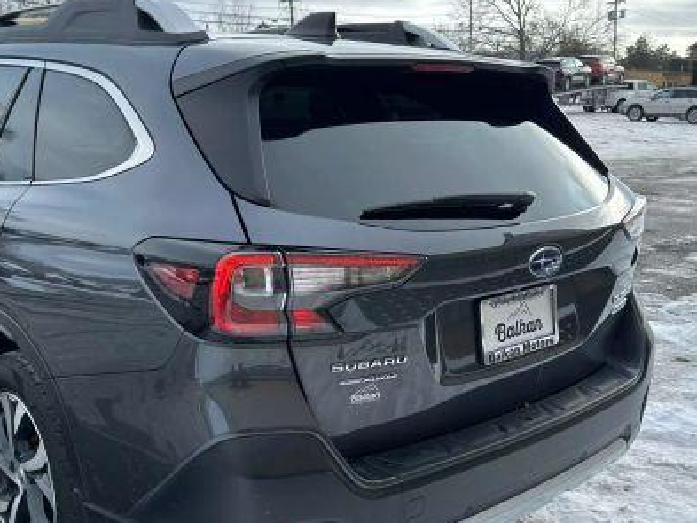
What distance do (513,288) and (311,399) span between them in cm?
72

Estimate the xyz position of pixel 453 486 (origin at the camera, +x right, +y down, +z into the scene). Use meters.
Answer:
(0.28, 0.60, 2.39)

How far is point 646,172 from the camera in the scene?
1771cm

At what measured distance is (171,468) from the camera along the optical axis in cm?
222

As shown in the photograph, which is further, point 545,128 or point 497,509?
point 545,128

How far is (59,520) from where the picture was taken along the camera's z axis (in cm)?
263

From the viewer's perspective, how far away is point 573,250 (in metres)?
2.76

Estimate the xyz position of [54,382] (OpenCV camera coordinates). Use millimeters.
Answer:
(-856, 350, 2553)

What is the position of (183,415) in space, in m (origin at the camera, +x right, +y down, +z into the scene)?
(-0.40, 0.38, 2.17)

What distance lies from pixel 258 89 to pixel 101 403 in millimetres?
939

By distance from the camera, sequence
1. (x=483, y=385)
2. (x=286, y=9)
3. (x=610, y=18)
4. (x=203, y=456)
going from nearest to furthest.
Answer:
1. (x=203, y=456)
2. (x=483, y=385)
3. (x=286, y=9)
4. (x=610, y=18)

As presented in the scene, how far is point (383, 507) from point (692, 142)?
27.1 metres

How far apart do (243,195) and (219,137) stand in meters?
0.21

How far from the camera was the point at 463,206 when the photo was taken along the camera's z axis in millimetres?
2526

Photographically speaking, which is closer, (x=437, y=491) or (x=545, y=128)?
(x=437, y=491)

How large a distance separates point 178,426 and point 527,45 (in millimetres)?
67327

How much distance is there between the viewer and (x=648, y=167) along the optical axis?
62.1ft

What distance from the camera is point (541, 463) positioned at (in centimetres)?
266

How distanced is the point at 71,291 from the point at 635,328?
1.92 meters

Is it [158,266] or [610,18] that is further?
[610,18]

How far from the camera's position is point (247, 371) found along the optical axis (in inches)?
82.8

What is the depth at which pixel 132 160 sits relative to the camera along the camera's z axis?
2488 millimetres

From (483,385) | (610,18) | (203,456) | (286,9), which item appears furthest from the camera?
(610,18)
